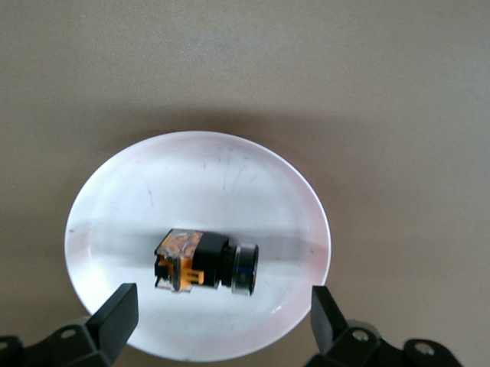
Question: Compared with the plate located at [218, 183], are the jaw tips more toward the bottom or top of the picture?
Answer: bottom

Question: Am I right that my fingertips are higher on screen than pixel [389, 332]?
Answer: yes

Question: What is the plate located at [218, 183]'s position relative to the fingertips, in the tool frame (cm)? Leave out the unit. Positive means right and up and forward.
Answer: -0.9, +5.5, +5.3

